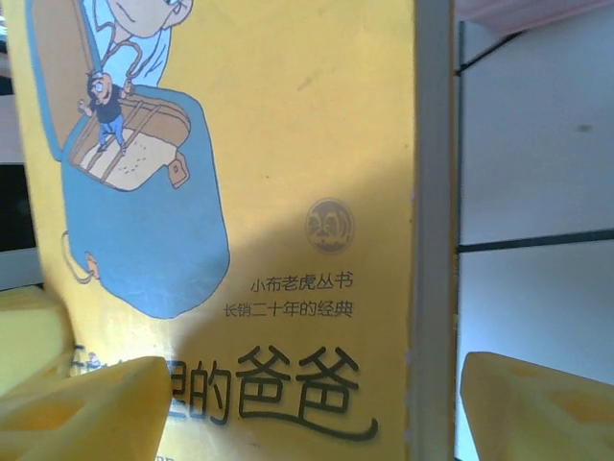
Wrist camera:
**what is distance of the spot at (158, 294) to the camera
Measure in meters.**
~0.093m

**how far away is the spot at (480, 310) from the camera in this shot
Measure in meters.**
~0.175m

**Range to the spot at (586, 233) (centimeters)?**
~13.6cm

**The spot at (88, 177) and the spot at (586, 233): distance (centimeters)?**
~16.6cm

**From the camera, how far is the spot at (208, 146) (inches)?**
~3.3in

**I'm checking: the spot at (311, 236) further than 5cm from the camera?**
yes

